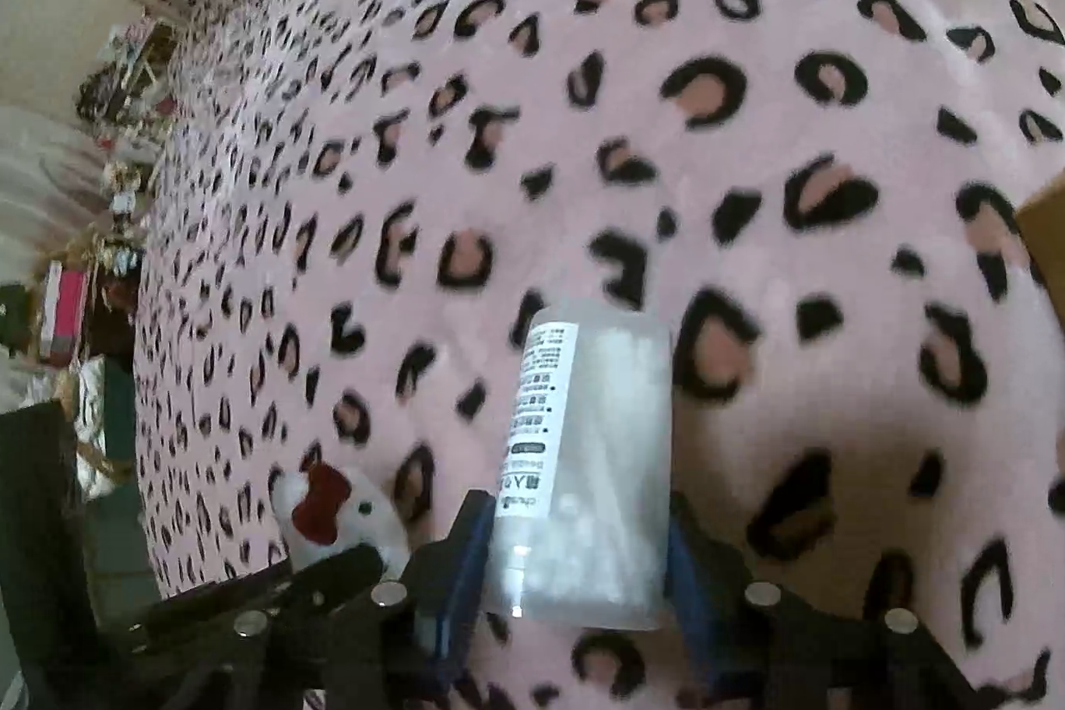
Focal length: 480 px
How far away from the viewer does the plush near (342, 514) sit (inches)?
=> 5.9
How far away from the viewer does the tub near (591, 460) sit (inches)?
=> 4.4
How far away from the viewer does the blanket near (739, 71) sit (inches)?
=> 6.0
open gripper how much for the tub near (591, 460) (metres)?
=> 0.041
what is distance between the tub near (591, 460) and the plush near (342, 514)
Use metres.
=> 0.098
